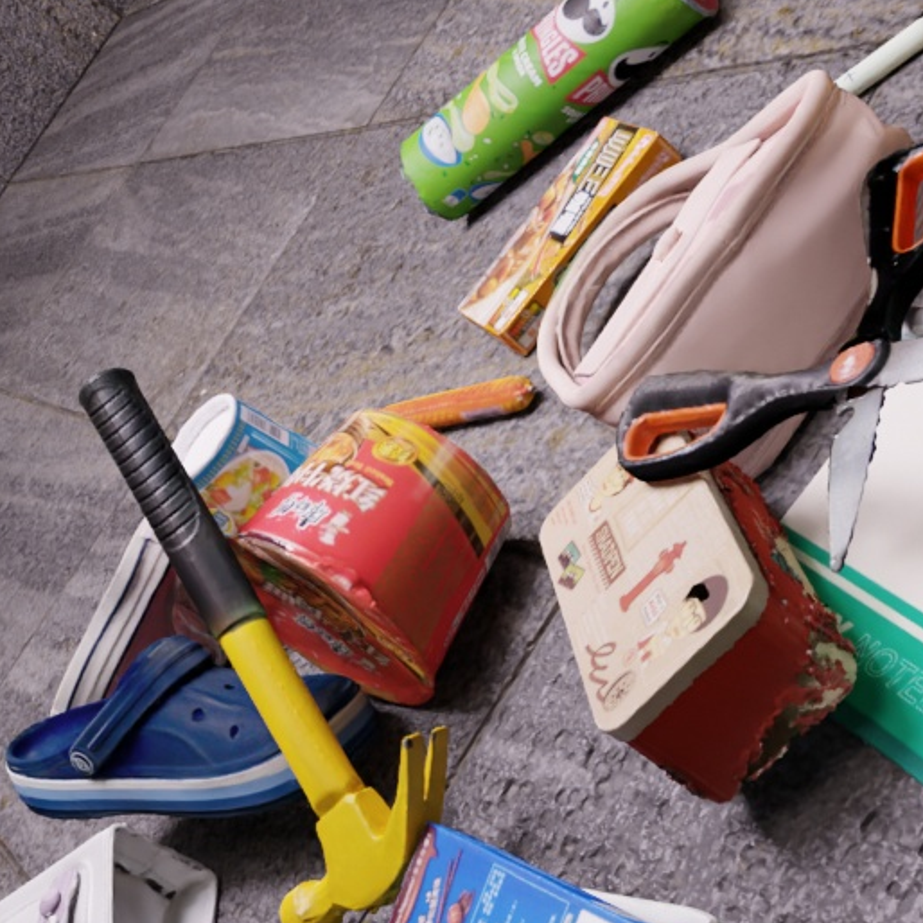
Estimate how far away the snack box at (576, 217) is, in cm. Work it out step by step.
Edge pixels: (648, 128), (488, 334)
Physical size across the line of sight ≈ 16.1 cm
Size in pixels = √((648 - 488)² + (334 - 128)²) = 261 px
Focal length ≈ 1650 px
Distance = focal length · physical size / size in pixels = 1650 · 16.1 / 261 = 101.8 cm
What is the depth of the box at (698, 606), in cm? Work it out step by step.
Edge pixels: (597, 459), (779, 759)
Physical size across the line of sight ≈ 14.5 cm
Size in pixels = √((779 - 597)² + (759 - 459)²) = 351 px
Distance = focal length · physical size / size in pixels = 1650 · 14.5 / 351 = 68.2 cm
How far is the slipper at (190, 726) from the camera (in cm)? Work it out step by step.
Edge pixels: (21, 731), (375, 726)
Physical size across the line of sight ≈ 19.6 cm
Size in pixels = √((375 - 21)² + (731 - 726)²) = 354 px
Distance = focal length · physical size / size in pixels = 1650 · 19.6 / 354 = 91.4 cm
